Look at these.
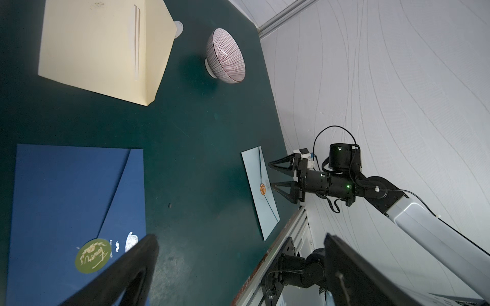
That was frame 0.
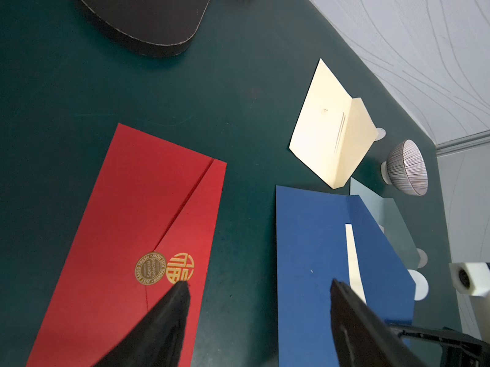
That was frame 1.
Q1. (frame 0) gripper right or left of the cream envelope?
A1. Right.

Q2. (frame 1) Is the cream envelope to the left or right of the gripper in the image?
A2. Right.

